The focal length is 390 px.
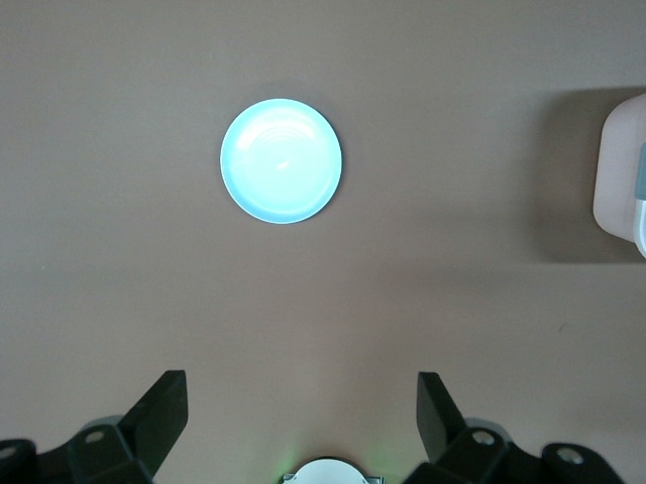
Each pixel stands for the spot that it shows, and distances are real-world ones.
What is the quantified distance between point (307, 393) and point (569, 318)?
0.456m

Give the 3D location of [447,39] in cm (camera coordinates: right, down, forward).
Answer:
(17.4, -29.6, 55.5)

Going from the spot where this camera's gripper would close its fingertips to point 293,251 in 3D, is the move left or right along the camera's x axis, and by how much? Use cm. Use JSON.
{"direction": "left", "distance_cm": 4.3}

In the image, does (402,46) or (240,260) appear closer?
(402,46)

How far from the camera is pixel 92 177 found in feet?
2.087

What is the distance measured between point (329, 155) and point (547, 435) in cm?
60.9

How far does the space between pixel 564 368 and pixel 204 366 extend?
0.618 metres

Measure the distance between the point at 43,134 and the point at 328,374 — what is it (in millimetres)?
615

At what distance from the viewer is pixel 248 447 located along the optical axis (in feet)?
2.378

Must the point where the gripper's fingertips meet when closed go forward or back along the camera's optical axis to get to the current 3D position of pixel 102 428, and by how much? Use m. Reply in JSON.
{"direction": "back", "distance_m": 0.055}

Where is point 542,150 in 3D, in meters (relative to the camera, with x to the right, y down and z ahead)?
(0.322, -0.142, 0.578)

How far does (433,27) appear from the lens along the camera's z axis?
553 mm

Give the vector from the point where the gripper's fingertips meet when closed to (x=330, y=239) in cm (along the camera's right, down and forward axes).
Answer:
(1.7, -7.3, 46.5)

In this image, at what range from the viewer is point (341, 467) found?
0.701m

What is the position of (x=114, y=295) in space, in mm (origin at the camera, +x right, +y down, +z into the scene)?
(-369, 87, 678)

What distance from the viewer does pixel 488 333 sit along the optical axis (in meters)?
0.644

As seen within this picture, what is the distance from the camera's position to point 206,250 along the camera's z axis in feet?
2.128

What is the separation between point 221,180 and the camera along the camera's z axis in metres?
0.622

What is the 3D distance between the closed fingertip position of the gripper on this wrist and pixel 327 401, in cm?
57.0

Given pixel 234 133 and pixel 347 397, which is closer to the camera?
pixel 234 133

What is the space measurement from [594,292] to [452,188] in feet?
0.934

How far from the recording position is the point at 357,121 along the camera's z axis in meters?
0.588

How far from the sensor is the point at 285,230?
632 mm

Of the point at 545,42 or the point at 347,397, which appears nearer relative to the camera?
the point at 545,42

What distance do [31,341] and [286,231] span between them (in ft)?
1.702
